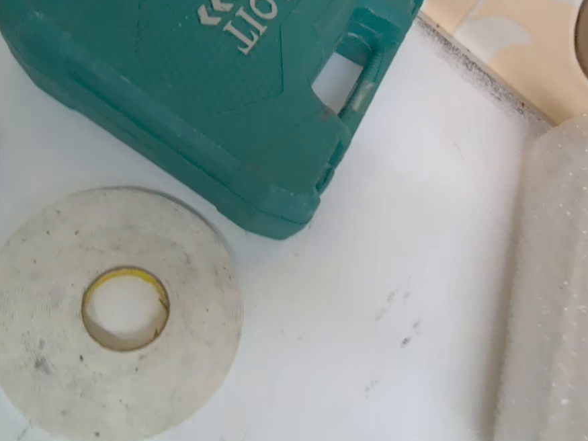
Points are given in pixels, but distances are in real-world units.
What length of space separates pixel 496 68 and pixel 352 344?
1.076 ft

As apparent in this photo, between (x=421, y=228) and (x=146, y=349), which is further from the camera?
(x=421, y=228)

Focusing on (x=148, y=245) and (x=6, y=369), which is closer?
(x=6, y=369)

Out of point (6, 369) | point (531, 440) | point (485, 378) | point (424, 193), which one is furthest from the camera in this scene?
point (424, 193)

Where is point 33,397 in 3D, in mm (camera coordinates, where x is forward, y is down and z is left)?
(207, 77, 119)

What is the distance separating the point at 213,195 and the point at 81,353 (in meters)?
0.102

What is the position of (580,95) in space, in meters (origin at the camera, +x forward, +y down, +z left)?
(0.442, -0.114, -0.283)

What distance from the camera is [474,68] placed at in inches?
16.79

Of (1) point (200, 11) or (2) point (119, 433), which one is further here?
(1) point (200, 11)

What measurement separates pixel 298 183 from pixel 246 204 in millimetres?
31

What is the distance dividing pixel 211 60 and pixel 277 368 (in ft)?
0.543

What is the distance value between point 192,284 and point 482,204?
245 mm

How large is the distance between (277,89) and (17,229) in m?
0.152

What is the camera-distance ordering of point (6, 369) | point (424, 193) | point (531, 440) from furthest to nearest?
point (424, 193), point (531, 440), point (6, 369)

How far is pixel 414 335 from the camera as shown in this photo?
298 mm

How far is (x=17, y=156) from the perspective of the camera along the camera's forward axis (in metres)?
0.249

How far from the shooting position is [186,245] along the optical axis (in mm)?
256

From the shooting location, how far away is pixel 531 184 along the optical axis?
36.8cm

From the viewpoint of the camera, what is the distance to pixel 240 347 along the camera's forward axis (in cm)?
25.3

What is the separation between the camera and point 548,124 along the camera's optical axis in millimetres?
438

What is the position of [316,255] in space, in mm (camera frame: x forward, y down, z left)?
(293, 22, -15)

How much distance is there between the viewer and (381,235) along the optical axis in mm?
318

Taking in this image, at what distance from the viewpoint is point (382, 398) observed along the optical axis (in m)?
0.272
